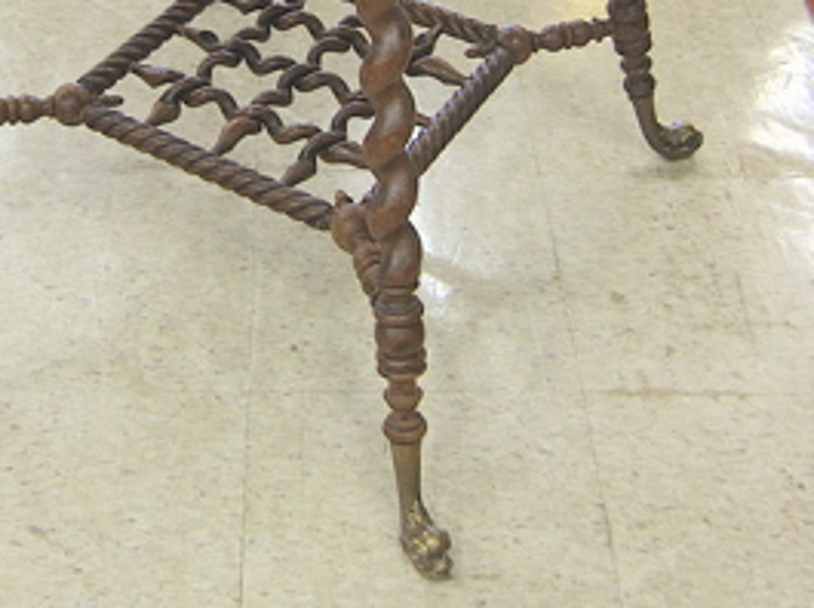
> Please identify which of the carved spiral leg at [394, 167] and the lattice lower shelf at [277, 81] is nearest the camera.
the carved spiral leg
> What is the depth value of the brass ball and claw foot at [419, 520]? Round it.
1.9 m
